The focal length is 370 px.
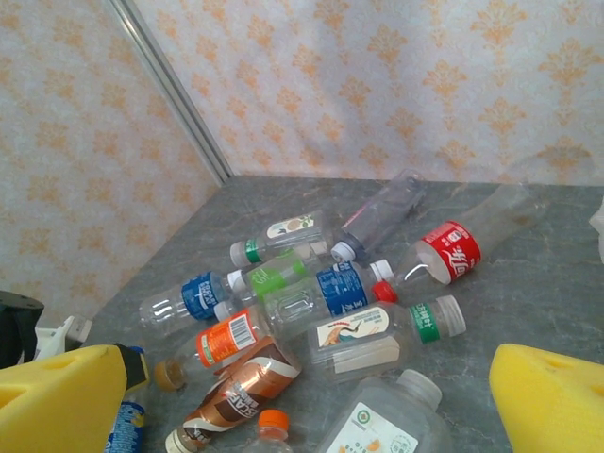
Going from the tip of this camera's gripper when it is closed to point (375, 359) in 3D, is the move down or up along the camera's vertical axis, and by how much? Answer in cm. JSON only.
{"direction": "down", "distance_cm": 10.4}

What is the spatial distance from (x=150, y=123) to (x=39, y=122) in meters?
0.207

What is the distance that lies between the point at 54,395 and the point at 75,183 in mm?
735

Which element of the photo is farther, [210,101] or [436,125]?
[210,101]

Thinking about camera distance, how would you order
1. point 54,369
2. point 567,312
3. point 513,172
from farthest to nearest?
point 513,172, point 567,312, point 54,369

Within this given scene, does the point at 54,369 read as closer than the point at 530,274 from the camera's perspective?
Yes

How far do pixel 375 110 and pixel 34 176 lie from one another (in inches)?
23.39

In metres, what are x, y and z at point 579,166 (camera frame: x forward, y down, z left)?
(0.490, -0.076, -0.368)

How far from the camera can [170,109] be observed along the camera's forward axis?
82.3 centimetres

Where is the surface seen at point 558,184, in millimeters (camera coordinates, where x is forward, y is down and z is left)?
(511, -54, -353)

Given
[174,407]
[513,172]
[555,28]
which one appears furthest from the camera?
[513,172]

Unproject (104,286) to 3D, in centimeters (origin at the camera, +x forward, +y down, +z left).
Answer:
(74.5, 12.8, 41.0)

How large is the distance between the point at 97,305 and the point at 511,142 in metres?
0.794

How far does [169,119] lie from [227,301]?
0.500 meters

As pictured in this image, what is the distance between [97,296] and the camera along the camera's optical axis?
2.416ft

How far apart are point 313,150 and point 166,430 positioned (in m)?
0.526

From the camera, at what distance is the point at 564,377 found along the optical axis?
7.2cm

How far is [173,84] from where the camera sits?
0.798 m

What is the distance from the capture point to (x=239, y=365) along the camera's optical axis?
0.404 meters

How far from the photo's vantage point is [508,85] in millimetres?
470

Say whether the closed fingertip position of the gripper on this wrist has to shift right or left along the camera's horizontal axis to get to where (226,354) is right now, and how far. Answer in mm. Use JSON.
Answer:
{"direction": "left", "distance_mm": 95}

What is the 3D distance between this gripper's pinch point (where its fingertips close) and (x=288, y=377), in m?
0.329

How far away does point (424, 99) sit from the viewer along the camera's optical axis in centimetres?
54.3

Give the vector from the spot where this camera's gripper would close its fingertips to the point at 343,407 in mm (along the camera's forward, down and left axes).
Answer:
(295, 159, -39)

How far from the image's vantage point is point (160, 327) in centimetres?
53.2

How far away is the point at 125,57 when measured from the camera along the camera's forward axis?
28.88 inches

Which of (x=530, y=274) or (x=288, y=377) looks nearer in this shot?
(x=288, y=377)
